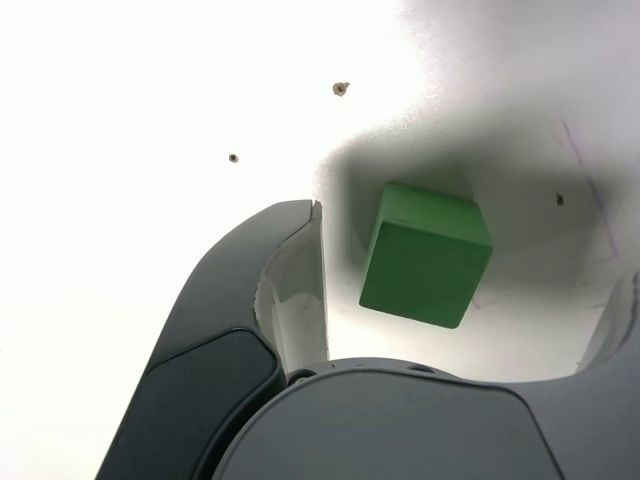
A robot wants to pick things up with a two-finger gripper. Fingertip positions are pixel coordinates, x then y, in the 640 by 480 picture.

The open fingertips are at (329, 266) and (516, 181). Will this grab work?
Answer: Yes

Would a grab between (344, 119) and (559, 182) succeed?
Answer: No

